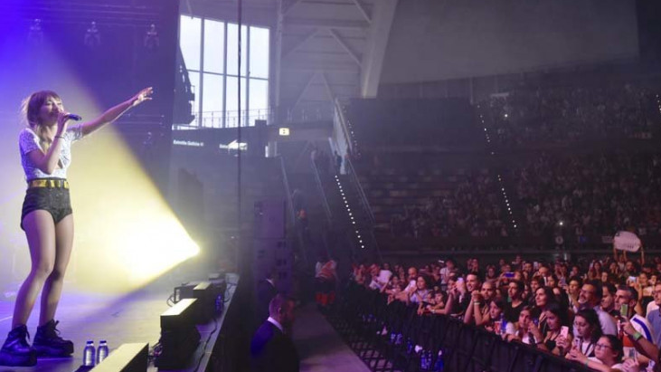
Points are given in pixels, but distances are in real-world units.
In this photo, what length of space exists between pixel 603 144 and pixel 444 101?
702 cm

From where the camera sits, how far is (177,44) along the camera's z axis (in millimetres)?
10642

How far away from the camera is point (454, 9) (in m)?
23.2

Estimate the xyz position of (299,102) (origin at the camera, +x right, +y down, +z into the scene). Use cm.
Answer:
(-164, -447, 2846)

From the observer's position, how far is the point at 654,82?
2358 cm

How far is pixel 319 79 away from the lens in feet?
92.4

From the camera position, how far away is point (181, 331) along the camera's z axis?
316 cm

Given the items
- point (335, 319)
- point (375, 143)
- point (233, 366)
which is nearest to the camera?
point (233, 366)

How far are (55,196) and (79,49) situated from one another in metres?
7.88

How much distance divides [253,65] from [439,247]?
19.2m

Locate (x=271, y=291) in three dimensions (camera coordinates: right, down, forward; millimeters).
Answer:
(-1065, 1927, 9611)

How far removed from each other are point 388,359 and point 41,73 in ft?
25.5

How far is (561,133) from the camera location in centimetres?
2218

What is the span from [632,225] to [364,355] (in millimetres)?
12898

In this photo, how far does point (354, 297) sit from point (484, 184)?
9.97 m

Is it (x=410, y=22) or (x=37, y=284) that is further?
(x=410, y=22)

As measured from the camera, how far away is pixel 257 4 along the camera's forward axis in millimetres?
30511

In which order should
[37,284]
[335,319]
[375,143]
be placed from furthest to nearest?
1. [375,143]
2. [335,319]
3. [37,284]

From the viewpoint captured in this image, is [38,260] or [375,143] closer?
[38,260]

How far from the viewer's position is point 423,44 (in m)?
24.3

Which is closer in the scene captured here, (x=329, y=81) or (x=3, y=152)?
(x=3, y=152)

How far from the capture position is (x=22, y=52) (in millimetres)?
9476

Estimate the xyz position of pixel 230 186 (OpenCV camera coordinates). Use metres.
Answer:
(-3.77, 0.04, 20.01)
